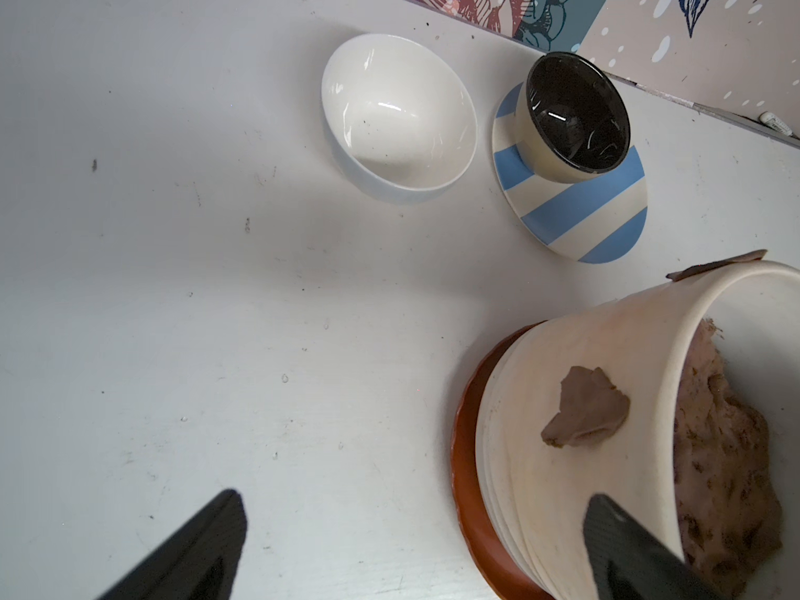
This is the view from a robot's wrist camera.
Fingertips: closer than 600 mm to the brown saucer at column 513, row 586? Return a boolean. Answer: true
Is the round blue-and-cream striped plate at column 586, row 219 to your left, gripper-wise? Return a boolean. Answer: false
Moving forward 450 mm along where it's aimed, does the hand stay short of the round blue-and-cream striped plate at column 586, row 219? Return a boolean. Answer: false
